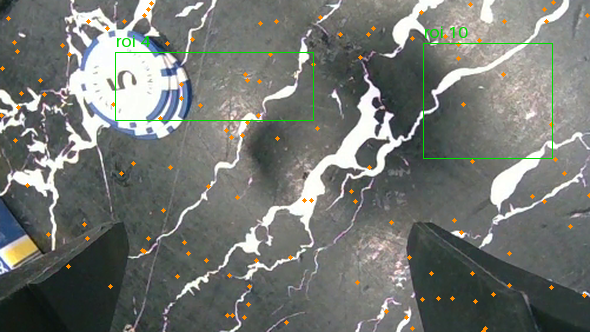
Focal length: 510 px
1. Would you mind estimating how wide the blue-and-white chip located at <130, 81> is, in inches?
About 1.9 inches
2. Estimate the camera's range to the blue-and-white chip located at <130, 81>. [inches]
About 8.2 inches
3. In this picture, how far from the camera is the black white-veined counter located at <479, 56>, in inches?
About 7.3 inches
